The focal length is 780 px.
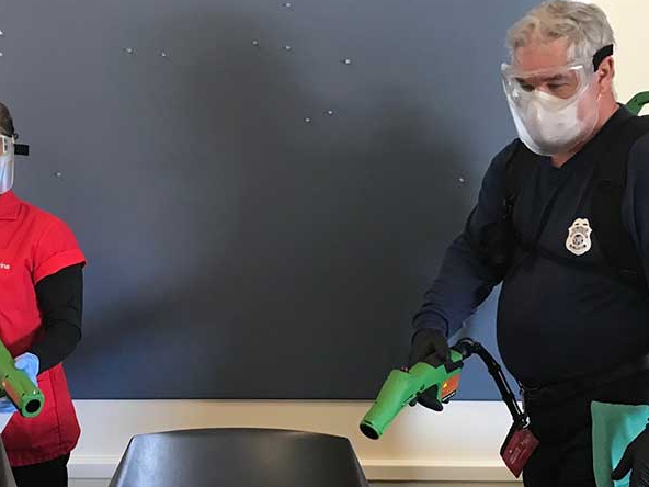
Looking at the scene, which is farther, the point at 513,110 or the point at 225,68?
the point at 225,68

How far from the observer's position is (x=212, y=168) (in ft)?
6.75

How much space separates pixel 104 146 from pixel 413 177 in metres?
0.82

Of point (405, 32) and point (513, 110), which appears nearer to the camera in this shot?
point (513, 110)

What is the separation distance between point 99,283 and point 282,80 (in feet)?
2.41

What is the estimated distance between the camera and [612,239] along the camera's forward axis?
4.54 feet

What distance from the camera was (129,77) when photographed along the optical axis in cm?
204

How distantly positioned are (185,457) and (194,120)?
936 millimetres

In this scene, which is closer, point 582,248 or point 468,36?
point 582,248

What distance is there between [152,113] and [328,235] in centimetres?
56

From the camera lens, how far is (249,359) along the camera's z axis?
2097 millimetres

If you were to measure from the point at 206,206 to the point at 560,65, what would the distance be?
1001 millimetres

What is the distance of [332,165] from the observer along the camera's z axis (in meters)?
2.06

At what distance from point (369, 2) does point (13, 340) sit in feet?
3.96

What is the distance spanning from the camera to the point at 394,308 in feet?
6.88

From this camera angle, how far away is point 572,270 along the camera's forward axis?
143 cm

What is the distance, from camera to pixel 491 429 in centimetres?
214

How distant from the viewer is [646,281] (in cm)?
138

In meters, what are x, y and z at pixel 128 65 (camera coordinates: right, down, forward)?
(-0.51, -0.46, 2.03)

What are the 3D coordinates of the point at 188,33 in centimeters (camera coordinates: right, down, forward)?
(-36, -54, 203)

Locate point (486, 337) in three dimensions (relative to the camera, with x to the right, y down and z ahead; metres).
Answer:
(0.44, 0.25, 2.11)
